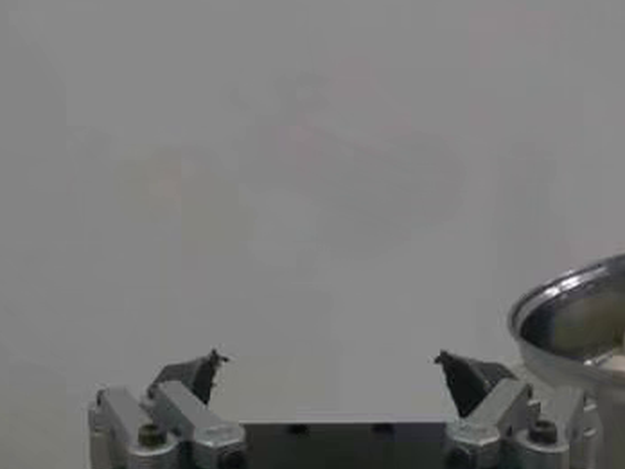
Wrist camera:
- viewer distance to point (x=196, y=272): 0.642 metres
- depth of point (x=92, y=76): 0.608 metres
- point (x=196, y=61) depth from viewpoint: 0.613 metres
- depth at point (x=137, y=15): 0.603 metres
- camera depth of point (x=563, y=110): 0.641 metres
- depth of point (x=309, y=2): 0.613 metres
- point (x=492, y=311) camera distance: 0.668 metres
